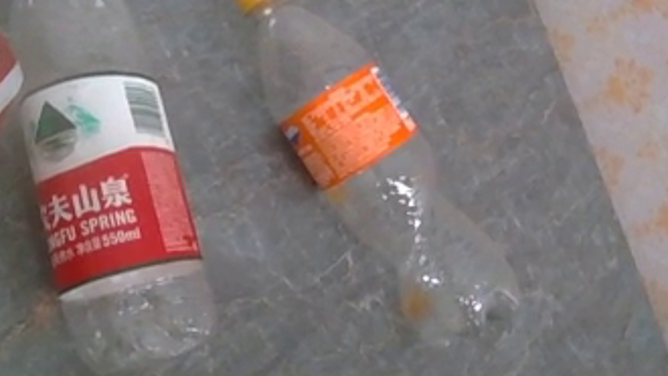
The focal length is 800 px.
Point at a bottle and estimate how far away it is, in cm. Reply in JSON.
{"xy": [98, 140], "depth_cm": 34.5}
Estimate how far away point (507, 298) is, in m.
0.470
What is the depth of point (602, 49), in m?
0.818
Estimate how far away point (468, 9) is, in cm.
71.1
